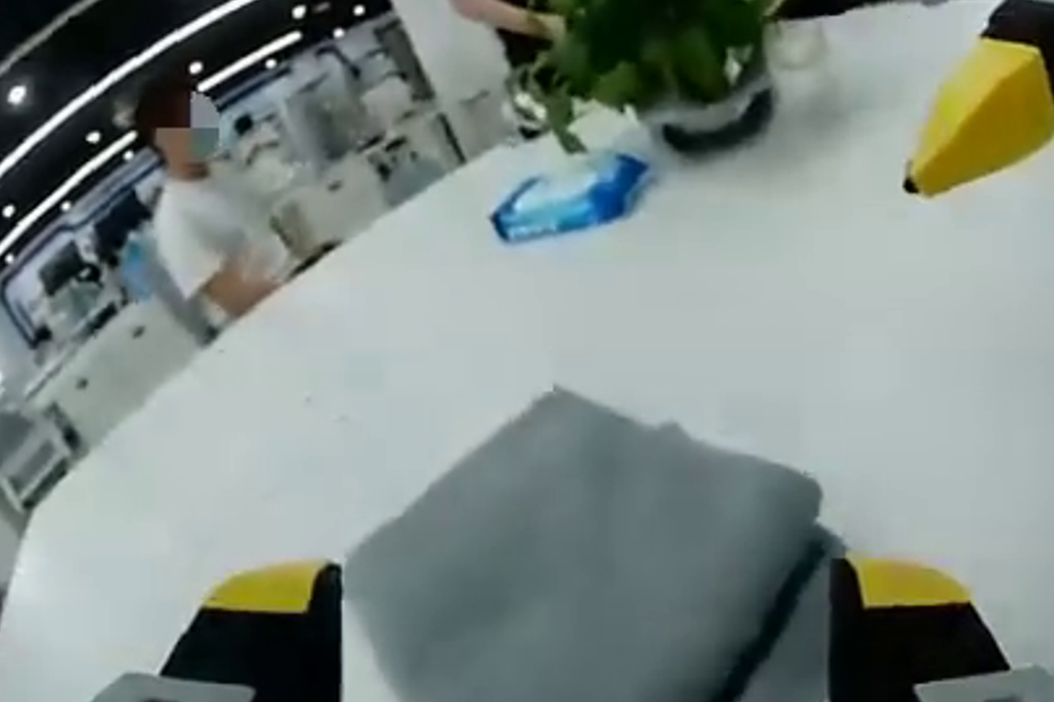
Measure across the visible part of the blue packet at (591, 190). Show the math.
Real size ≈ 18.8 cm
Edge pixels: (492, 224), (648, 172)
Apparent size = sqrt((648 - 492)^2 + (224 - 172)^2) = 164 px
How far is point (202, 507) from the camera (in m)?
0.421
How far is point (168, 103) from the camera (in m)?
0.982
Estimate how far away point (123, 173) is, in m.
3.691
